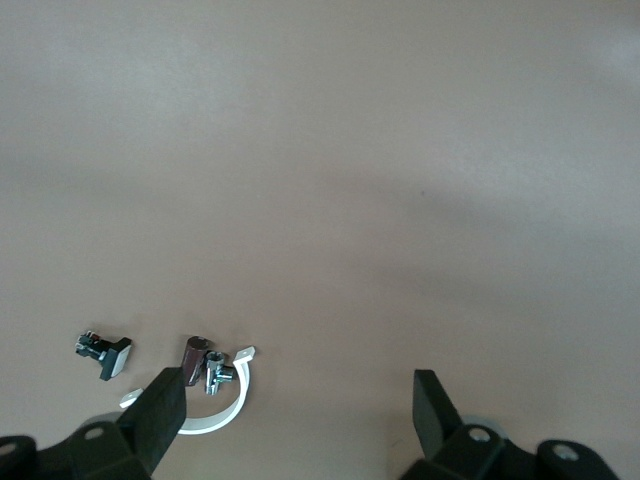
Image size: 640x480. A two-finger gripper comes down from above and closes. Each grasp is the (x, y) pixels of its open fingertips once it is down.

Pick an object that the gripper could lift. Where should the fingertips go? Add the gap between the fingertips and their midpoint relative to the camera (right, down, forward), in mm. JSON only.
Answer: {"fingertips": [[109, 328], [112, 380]], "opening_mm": 81, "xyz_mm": [-287, 150, 521]}

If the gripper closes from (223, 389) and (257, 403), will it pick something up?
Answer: Yes

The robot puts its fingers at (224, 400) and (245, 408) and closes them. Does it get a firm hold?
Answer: Yes

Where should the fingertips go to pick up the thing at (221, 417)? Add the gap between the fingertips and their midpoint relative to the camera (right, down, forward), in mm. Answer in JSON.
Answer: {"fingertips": [[231, 392], [250, 402]], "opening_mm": 30, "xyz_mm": [-117, 219, 551]}

